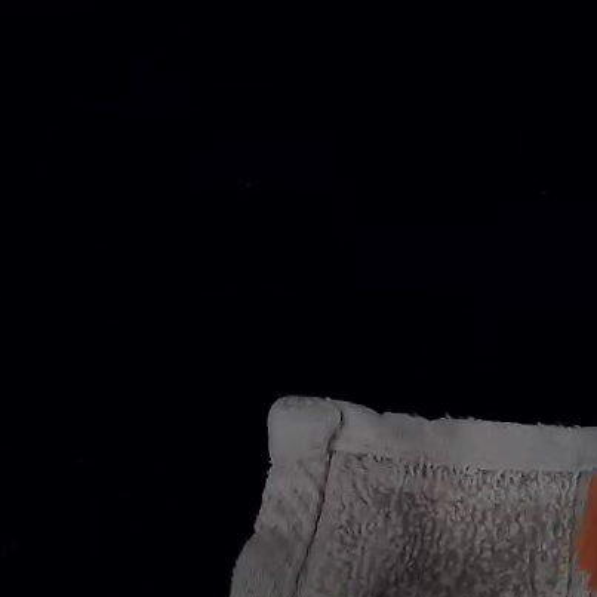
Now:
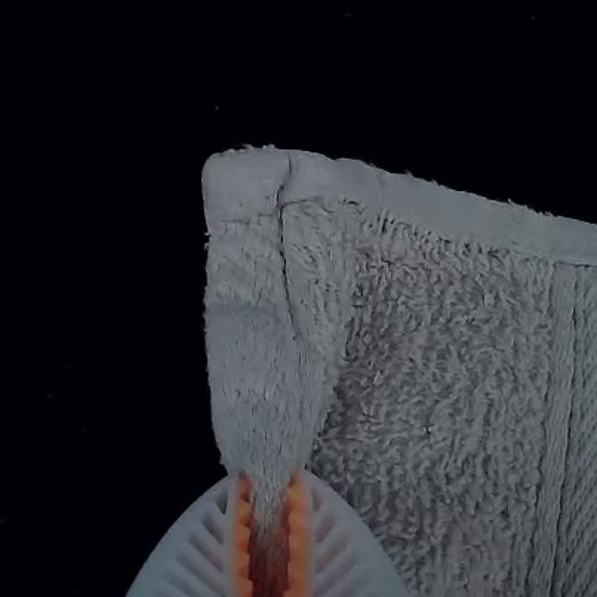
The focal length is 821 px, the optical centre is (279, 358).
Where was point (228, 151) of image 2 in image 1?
[291, 399]
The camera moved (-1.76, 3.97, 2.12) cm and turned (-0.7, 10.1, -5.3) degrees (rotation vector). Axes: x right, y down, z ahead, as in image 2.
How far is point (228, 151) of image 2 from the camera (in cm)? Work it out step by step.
Same point in image 1: (291, 399)
Lens distortion: too large to triangulate
Depth by eye ≈ 13.3 cm
